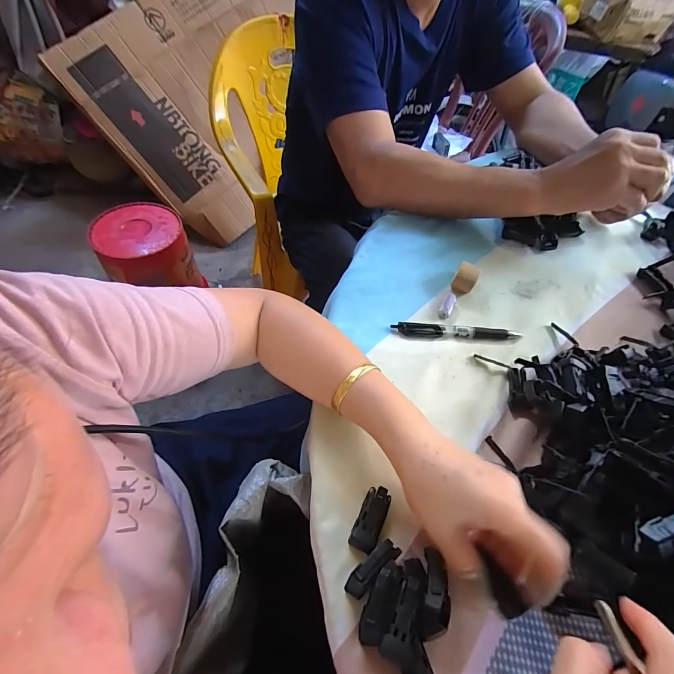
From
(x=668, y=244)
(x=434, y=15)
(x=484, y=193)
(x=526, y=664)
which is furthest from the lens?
(x=434, y=15)

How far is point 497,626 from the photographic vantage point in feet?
0.817

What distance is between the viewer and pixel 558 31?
3.621 feet

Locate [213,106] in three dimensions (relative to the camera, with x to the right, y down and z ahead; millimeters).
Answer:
(-351, -654, 972)

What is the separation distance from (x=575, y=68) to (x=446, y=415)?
8.062 ft

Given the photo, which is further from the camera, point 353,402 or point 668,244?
point 668,244

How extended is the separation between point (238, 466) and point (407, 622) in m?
0.340

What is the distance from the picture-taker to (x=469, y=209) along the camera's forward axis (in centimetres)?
47.4

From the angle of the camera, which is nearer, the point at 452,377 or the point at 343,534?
the point at 343,534

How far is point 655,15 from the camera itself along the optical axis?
51.52 inches

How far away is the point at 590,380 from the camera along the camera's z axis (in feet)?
1.051

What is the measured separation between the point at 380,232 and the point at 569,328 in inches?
10.62

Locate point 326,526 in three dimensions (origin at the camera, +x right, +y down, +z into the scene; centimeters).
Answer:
(-0.9, 15.4, 27.8)

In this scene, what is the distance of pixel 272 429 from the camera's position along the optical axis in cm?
56.0

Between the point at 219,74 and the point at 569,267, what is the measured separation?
43.99 inches

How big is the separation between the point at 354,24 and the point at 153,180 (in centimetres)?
135.3

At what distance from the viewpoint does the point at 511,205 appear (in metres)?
0.446

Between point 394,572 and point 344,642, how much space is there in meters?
0.057

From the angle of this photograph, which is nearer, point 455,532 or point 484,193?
point 455,532

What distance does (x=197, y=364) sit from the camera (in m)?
0.295

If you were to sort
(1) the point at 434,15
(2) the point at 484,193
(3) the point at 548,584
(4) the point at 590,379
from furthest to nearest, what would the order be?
1. (1) the point at 434,15
2. (2) the point at 484,193
3. (4) the point at 590,379
4. (3) the point at 548,584

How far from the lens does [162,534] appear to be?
11.73 inches

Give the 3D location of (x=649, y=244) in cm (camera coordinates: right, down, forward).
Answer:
(47.6, -14.2, 52.2)
